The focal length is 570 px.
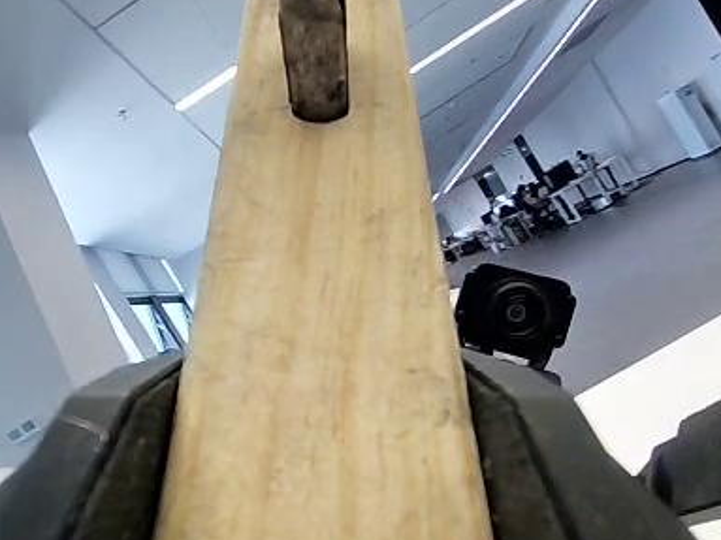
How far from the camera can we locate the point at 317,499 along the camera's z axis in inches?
2.67

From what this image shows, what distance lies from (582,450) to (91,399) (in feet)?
0.192

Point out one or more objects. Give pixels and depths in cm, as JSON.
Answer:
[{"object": "wooden leg", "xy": [334, 256], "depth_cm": 9.3}]

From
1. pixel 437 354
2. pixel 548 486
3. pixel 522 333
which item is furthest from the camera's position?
pixel 522 333

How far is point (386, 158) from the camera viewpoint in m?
0.107

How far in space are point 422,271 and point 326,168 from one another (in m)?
0.028

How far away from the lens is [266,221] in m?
0.097

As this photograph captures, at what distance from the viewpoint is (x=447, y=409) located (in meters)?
0.077

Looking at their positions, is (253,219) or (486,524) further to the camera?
(253,219)

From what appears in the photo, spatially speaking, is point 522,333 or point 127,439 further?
point 522,333

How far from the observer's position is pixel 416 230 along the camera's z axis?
0.097 meters

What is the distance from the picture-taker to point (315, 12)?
0.102m

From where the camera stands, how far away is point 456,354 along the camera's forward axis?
0.272ft

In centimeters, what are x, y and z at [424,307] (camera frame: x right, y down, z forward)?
(1.0, 0.6, 8.8)

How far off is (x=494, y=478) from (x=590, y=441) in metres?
0.013

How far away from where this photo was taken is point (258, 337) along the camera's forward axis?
8.3 cm

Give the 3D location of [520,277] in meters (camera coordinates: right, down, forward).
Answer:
(0.065, 0.004, 0.238)

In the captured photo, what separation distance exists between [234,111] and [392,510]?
0.080m
